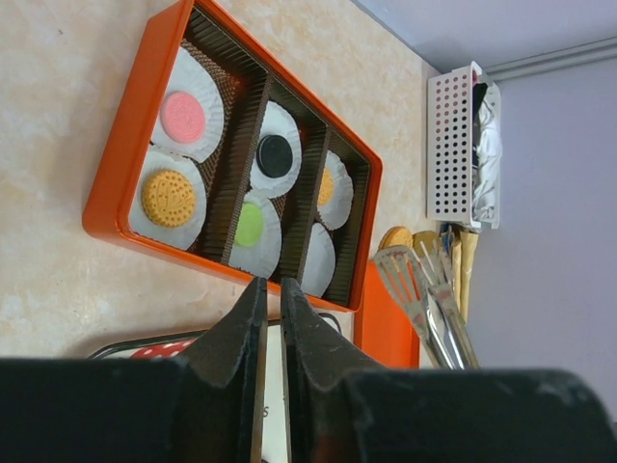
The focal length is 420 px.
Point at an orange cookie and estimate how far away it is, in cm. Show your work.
Position in the image: (168, 193)
Opposite edges: (169, 170), (169, 227)
Size in the image = 227 - 170 = 57 px
True size ≈ 4.8 cm
Distance = focal length × true size / size in the image = 420 × 4.8 / 57 = 35.4 cm
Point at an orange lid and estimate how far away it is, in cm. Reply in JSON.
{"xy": [387, 338], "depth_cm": 67.6}
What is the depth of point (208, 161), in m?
0.387
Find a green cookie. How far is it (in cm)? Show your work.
Position in the image: (253, 221)
Opposite edges: (245, 246), (255, 205)
Size in the image = √((255 - 245)² + (246 - 205)²) = 42 px
True size ≈ 4.2 cm
Distance = focal length × true size / size in the image = 420 × 4.2 / 42 = 42.0 cm
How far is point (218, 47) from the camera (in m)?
0.371
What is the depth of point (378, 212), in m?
0.653
